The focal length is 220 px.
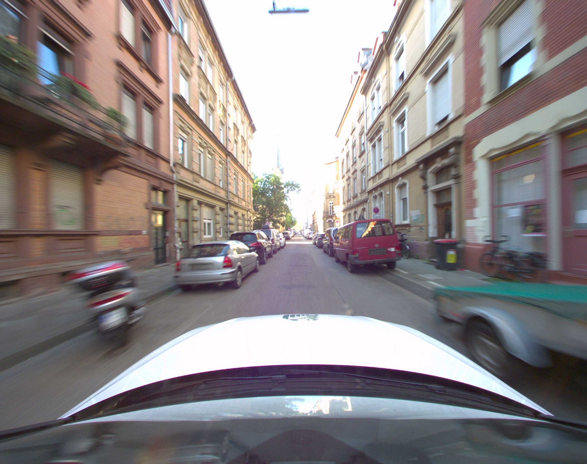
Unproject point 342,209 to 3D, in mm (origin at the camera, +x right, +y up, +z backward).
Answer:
(5870, 2793, -28743)

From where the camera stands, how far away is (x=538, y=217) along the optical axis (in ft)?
18.0

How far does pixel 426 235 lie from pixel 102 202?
12.4 metres

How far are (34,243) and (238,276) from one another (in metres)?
4.72

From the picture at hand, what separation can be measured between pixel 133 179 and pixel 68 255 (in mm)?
3538

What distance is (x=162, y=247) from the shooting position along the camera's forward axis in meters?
10.4

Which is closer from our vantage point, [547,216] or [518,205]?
[547,216]

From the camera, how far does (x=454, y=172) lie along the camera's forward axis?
8056mm

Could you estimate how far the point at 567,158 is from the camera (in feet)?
16.8

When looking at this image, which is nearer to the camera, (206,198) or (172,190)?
(172,190)

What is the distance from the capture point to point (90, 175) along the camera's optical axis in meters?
6.57

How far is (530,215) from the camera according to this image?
18.9 ft

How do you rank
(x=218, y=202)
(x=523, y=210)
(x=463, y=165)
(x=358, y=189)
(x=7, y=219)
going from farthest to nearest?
1. (x=358, y=189)
2. (x=218, y=202)
3. (x=463, y=165)
4. (x=523, y=210)
5. (x=7, y=219)

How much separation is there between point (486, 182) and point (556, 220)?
2.19 meters

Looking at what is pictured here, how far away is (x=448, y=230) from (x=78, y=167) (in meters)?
12.9

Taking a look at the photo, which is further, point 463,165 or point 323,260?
point 323,260

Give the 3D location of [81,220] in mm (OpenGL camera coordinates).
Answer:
(-6353, 298, -6446)

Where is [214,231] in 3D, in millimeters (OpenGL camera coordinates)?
(-6340, -73, -16681)

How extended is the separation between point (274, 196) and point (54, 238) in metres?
40.6

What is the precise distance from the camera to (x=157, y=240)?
993 centimetres

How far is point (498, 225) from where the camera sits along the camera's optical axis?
6.96m

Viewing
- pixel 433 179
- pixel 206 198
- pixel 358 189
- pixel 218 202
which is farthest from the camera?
pixel 358 189

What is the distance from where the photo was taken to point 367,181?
1813cm
